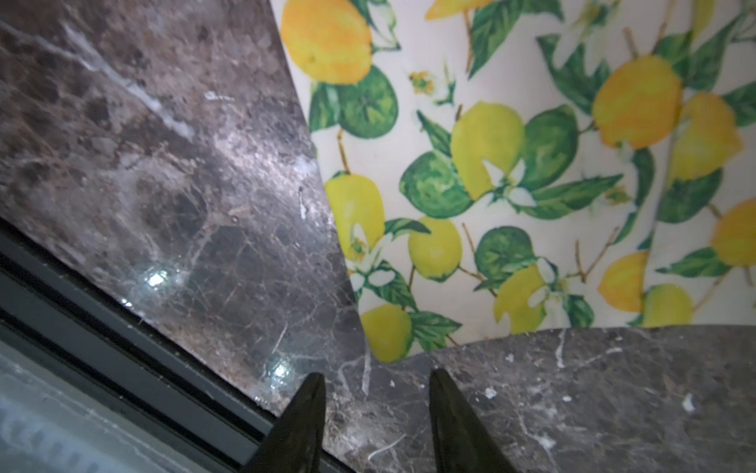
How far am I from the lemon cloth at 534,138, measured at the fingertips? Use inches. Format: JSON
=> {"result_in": 3.6}
